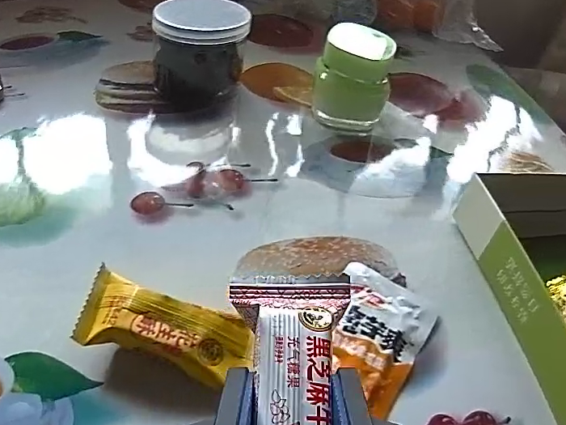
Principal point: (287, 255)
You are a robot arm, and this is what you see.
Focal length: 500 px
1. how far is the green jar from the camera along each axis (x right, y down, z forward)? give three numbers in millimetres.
[44, -114, 322]
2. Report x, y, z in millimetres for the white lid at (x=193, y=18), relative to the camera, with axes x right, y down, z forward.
[-63, -162, 307]
